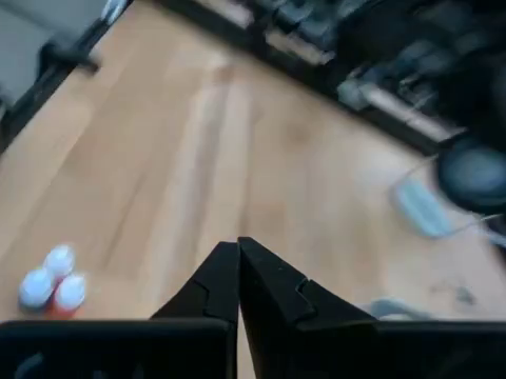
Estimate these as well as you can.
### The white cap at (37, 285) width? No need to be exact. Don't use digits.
two centimetres

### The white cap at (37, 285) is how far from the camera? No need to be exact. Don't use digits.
nineteen centimetres

